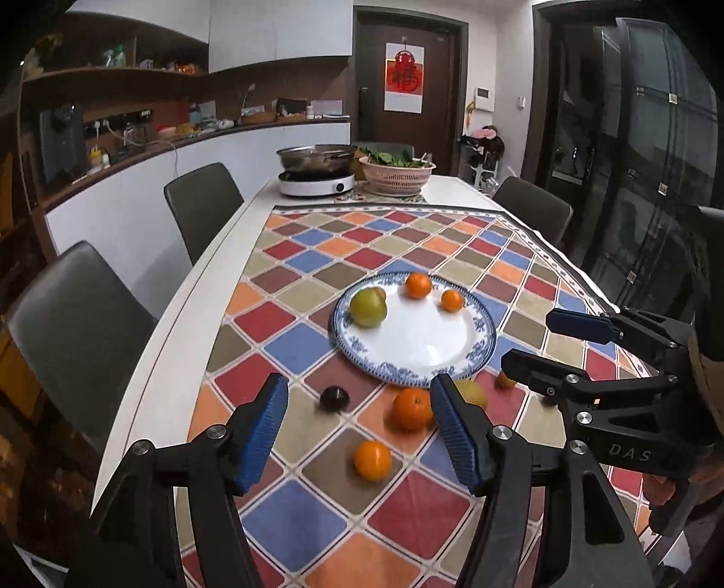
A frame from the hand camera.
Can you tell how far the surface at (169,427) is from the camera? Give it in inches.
9.1
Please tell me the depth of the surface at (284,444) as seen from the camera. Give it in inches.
9.3
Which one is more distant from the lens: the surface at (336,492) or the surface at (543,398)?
surface at (543,398)
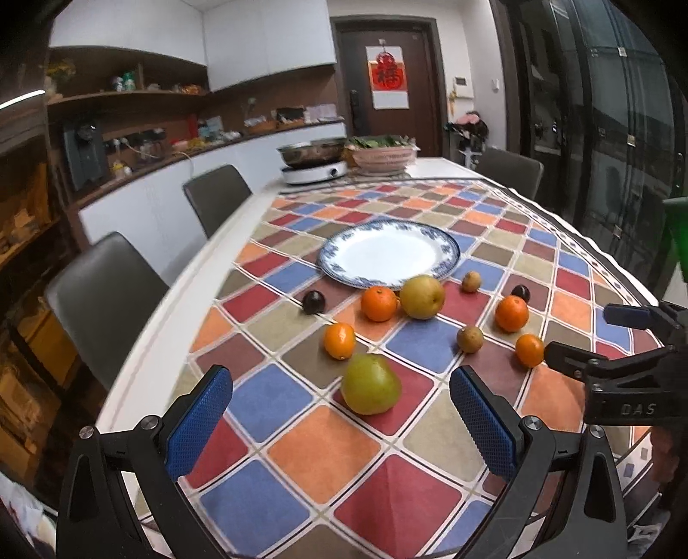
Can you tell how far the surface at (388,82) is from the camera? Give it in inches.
72.1
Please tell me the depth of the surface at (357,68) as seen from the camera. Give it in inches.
69.0
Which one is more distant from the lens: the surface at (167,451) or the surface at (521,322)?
surface at (521,322)
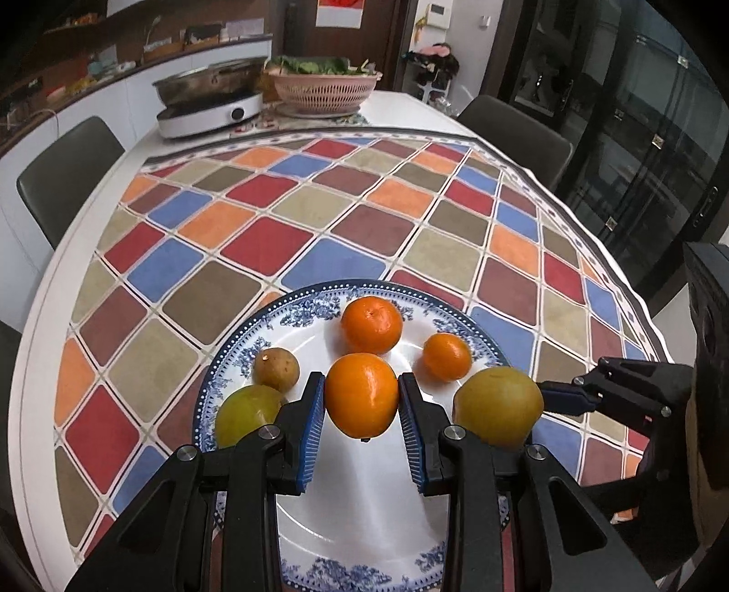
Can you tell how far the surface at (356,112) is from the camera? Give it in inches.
20.6
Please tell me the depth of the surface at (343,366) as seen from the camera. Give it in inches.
4.3
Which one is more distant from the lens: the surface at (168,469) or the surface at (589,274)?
surface at (589,274)
